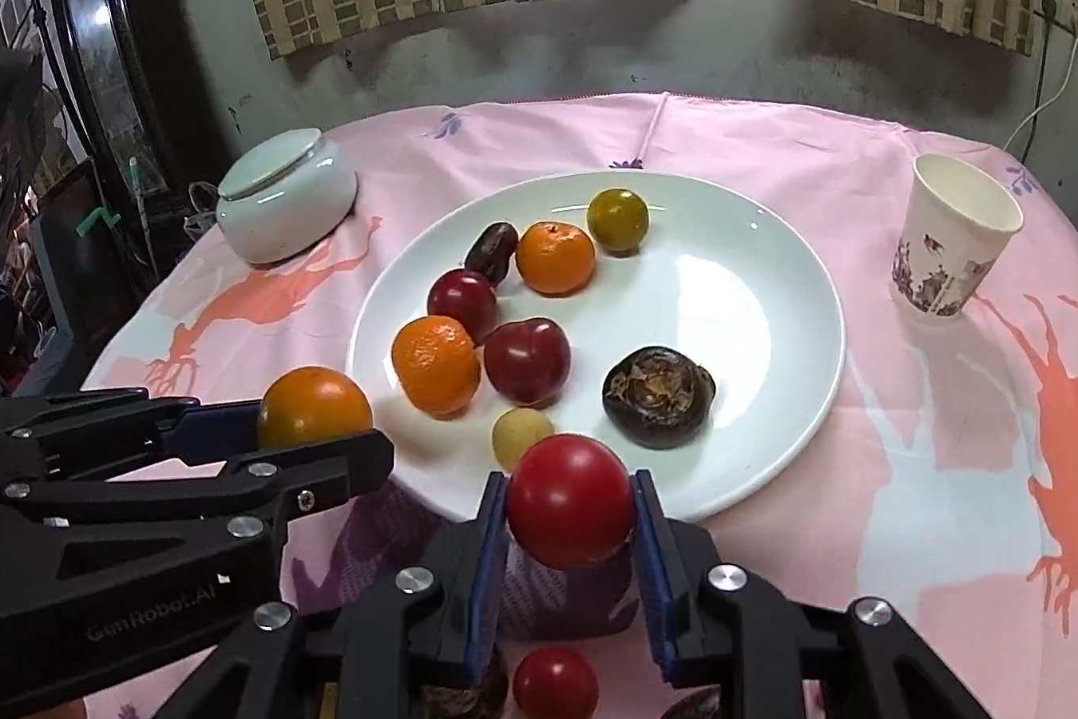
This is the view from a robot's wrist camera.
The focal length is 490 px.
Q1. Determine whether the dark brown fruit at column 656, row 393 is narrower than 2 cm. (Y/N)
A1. N

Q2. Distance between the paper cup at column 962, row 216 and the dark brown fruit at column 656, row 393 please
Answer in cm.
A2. around 17.7 cm

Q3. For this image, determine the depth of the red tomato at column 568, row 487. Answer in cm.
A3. around 10.4 cm

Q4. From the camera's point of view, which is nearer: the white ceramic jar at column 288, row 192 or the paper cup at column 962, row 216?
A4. the paper cup

